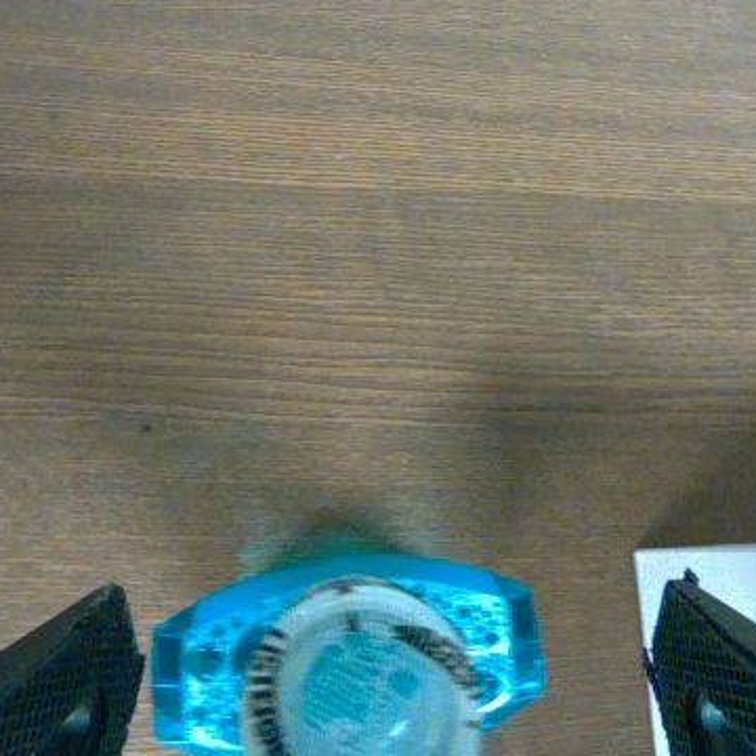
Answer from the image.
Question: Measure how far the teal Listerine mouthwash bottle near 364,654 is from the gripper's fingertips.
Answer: About 0.4in.

